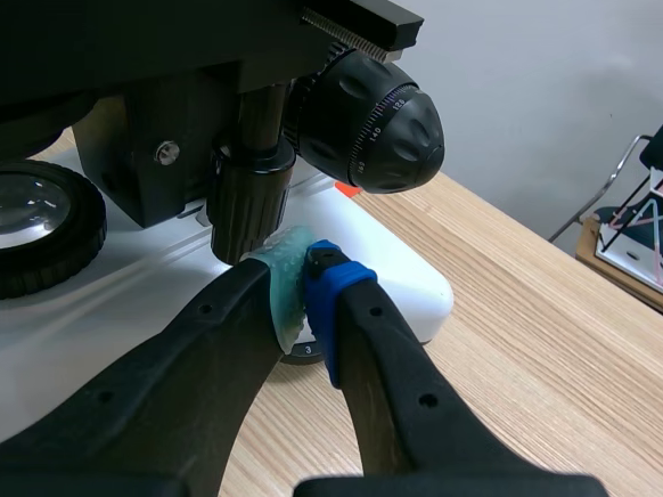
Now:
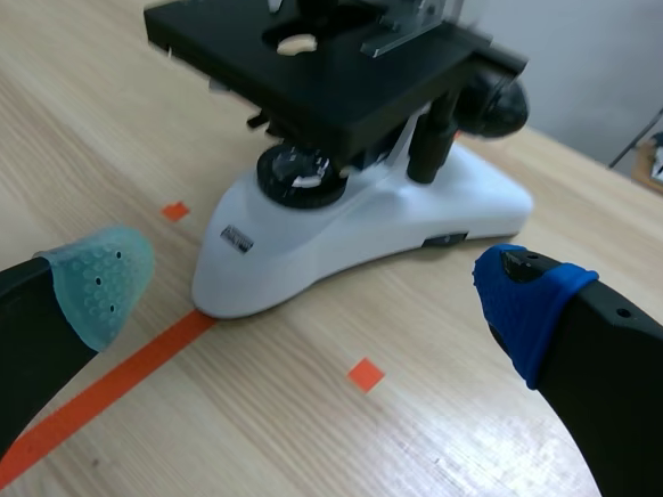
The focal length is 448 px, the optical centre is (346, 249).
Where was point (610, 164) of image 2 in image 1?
[549, 239]
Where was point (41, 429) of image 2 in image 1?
out of view
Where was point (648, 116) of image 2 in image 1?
[593, 190]
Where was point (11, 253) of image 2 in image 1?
out of view
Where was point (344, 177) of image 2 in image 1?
[95, 237]
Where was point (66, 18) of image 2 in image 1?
out of view
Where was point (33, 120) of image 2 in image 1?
out of view
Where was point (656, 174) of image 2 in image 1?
[601, 252]
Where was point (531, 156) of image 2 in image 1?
[460, 224]
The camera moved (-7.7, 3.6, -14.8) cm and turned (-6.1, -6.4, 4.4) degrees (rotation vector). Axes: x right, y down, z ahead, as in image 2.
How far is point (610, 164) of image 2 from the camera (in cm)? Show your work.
In image 1: (549, 239)
Lens distortion: small
With the camera's turn undone = (549, 239) rotated by (6.1, 6.4, -4.4) degrees = (612, 170)
Parallax in y = 170 - 164 = 6 px, too small to triangulate
Depth by eye ≈ 134.1 cm
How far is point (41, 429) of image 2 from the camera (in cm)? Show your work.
In image 1: out of view, so can't triangulate
Depth by eye ≈ 26.3 cm
